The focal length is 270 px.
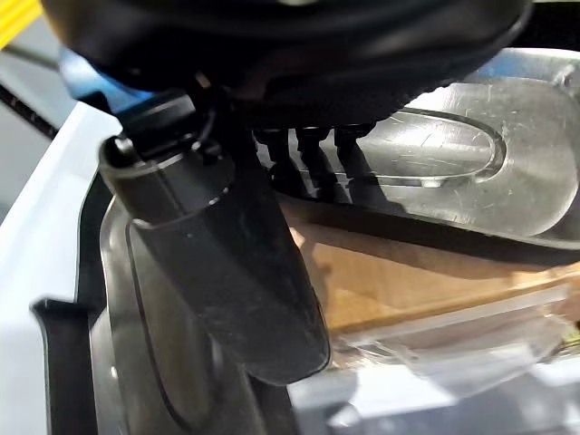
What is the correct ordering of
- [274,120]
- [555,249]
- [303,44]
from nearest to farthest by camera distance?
[303,44] → [274,120] → [555,249]

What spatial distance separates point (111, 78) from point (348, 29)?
41 millimetres

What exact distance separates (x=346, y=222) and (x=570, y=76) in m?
0.107

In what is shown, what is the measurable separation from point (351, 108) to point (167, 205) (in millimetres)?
44

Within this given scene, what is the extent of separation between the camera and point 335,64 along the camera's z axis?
0.047 metres

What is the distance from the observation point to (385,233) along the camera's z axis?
0.371 ft

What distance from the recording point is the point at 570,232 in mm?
90

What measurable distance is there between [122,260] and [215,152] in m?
0.125

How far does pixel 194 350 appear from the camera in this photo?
107 millimetres

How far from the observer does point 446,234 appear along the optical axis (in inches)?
3.96

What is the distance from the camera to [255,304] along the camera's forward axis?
0.210ft

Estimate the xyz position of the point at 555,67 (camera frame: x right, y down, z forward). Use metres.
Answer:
(0.107, -0.064, 0.107)

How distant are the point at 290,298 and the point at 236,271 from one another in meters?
0.017

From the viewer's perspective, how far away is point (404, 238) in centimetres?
11.0

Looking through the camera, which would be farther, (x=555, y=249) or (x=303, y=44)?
(x=555, y=249)

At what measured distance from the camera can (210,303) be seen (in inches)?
2.46

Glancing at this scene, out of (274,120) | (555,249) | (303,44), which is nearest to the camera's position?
(303,44)

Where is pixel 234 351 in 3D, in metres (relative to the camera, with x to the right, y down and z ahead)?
(-0.015, 0.034, 0.075)

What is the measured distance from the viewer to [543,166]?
0.101 meters

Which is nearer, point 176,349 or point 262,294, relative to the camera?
point 262,294

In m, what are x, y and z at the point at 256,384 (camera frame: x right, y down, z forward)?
(-0.012, 0.055, 0.096)

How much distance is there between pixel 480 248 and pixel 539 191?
29 mm

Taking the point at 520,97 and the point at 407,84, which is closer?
the point at 407,84
